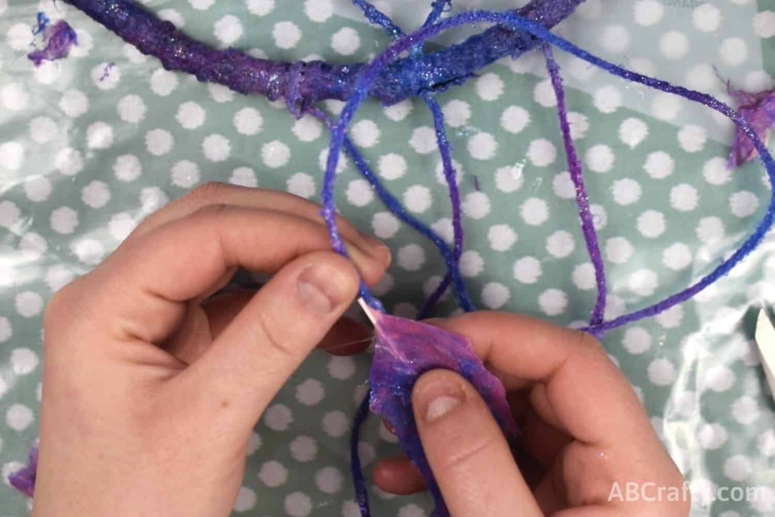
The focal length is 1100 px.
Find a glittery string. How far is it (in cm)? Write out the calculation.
Position in the image: (579, 189)
Opposite edges: (546, 45), (602, 319)
Size in the image = √((602 - 546)² + (319 - 45)²) = 280 px
True size ≈ 11.5 cm
Distance from the camera = focal length · true size / size in the image = 1100 · 11.5 / 280 = 45.2 cm
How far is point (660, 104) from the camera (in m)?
0.463
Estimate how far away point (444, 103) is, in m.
0.467
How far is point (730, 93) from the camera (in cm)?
46.4
